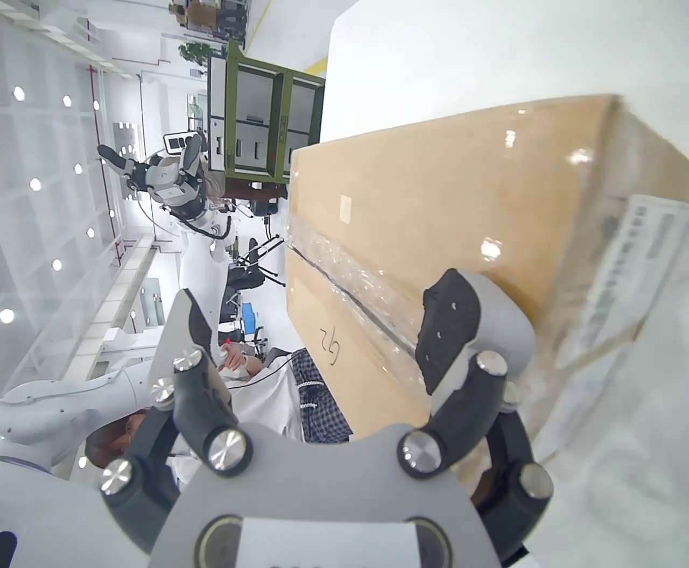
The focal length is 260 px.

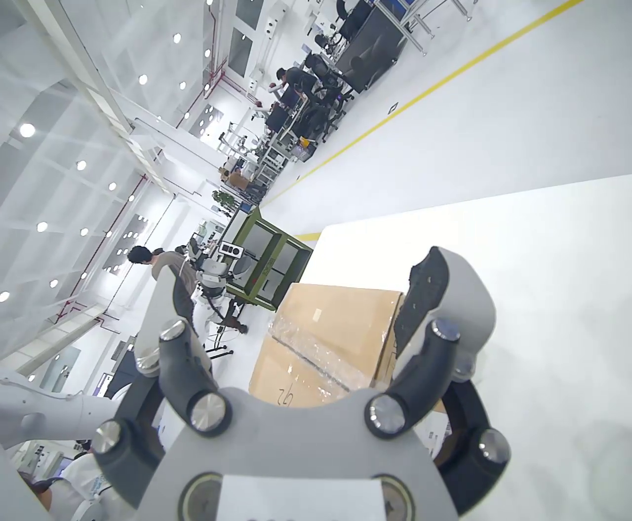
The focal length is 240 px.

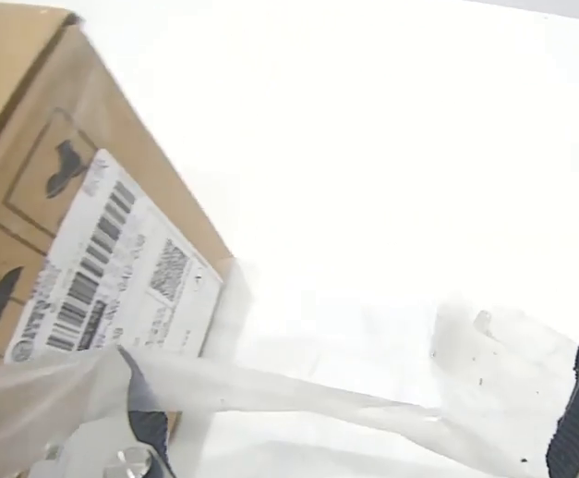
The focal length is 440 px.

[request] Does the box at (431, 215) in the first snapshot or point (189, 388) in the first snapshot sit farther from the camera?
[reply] The box at (431, 215) in the first snapshot is more distant.
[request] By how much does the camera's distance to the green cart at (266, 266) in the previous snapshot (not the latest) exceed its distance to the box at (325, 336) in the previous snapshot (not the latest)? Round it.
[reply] Around 157 centimetres deeper.
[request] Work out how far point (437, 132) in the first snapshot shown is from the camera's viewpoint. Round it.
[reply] Roughly 11 centimetres from the viewpoint.
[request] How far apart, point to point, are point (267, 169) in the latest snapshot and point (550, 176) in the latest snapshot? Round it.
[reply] Just about 19 centimetres.
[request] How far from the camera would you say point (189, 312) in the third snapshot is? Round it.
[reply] Roughly 24 centimetres from the viewpoint.
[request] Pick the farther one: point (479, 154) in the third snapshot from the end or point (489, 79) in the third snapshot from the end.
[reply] It's point (489, 79) in the third snapshot from the end.
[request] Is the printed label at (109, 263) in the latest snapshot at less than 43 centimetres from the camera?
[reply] Yep
